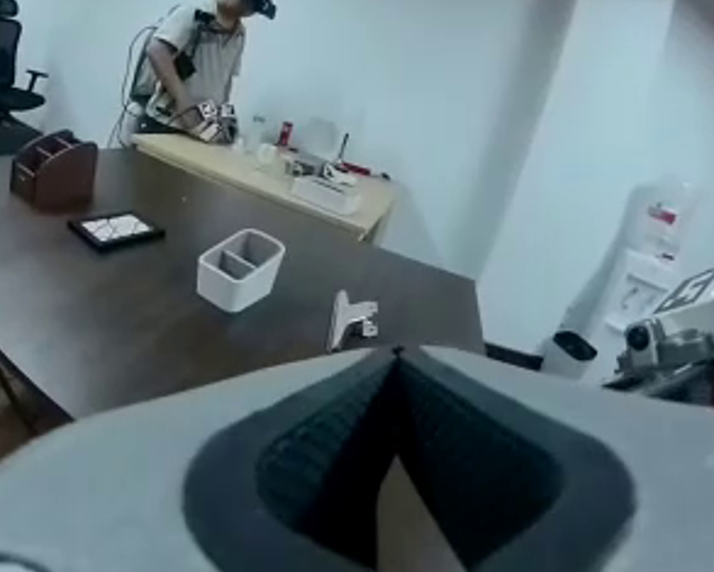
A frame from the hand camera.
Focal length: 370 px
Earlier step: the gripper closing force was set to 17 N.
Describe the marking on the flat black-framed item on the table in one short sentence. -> It has dark lines crossing a white surface.
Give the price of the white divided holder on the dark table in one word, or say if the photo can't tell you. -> Unknown
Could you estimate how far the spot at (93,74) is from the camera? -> 232 centimeters
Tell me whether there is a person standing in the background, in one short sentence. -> Yes, a person is standing behind the light-coloured table.
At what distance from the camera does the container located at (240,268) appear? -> 63 centimeters
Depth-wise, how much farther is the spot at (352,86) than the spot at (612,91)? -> 51 centimeters
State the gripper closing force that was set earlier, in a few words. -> It was 17 N.
